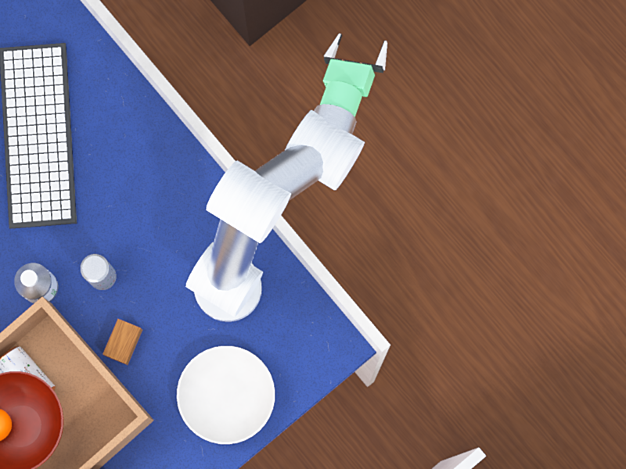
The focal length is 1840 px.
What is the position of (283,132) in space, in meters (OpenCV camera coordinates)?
(-0.072, -0.252, 4.544)

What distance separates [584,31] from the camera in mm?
4578

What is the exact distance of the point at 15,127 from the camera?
3582mm

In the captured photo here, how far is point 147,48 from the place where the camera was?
4.576 meters

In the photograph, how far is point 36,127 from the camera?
11.752 ft

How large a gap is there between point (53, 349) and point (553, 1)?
172.2cm

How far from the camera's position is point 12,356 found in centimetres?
345.7

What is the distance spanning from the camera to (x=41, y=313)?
347.6 centimetres

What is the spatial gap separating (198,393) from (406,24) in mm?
1424

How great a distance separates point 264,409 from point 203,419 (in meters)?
0.120

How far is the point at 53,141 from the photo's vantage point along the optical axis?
11.729 feet

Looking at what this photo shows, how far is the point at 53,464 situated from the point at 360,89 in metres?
0.945

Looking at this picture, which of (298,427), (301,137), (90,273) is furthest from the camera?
(298,427)

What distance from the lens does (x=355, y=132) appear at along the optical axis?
454.3 centimetres

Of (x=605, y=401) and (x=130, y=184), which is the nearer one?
(x=130, y=184)

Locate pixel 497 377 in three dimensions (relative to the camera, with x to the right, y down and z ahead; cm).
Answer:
(44.5, 34.7, 445.4)

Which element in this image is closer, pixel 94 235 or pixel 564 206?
pixel 94 235

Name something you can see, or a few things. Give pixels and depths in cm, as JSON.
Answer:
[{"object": "block", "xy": [122, 341], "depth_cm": 349.8}, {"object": "bottle", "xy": [35, 283], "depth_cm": 341.0}]
